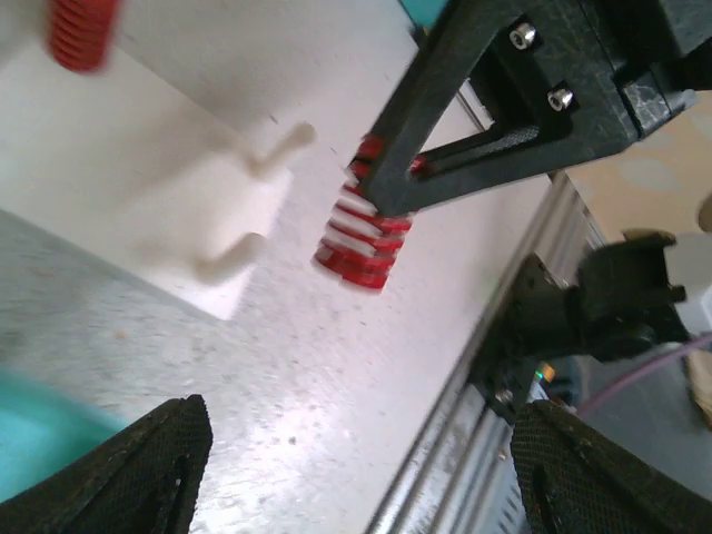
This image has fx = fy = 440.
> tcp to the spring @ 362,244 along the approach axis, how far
0.073 meters
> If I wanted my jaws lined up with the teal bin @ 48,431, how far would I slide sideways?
left by 0.145 meters
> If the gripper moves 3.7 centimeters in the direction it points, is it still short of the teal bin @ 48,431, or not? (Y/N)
Y
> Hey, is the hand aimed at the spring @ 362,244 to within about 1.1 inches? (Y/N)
Y
